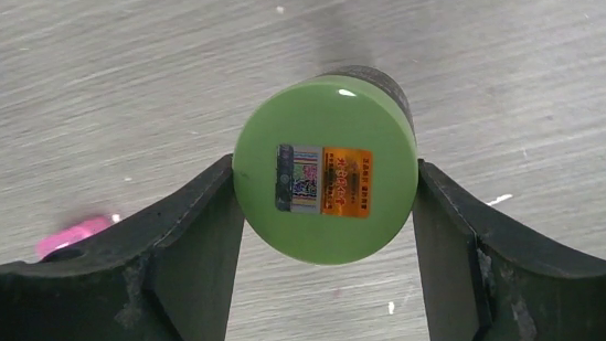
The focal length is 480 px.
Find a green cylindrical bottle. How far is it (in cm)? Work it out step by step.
Pixel: (325, 157)
Edge pixels: (311, 79), (341, 262)
Apparent span = √((341 - 311)² + (262 - 79)²) = 185 px
Real span ≈ 5.0 cm
Depth = focal length · real span / apparent span = 480 · 5.0 / 185 = 13.0 cm
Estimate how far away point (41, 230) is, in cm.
31.8
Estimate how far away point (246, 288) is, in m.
0.308
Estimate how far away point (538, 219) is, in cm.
27.8
